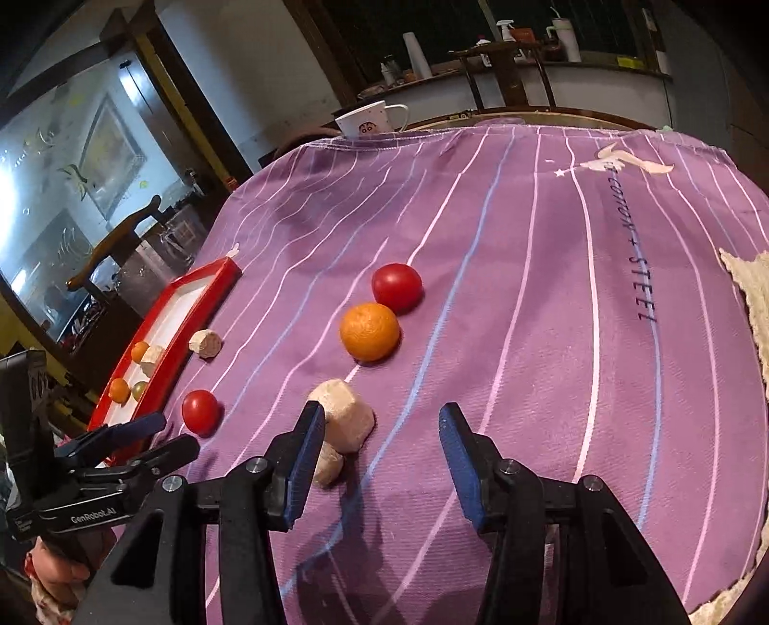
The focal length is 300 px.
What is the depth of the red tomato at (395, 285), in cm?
19.6
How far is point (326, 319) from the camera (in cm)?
21.9
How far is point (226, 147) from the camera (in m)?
1.377
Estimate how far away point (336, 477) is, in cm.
13.2
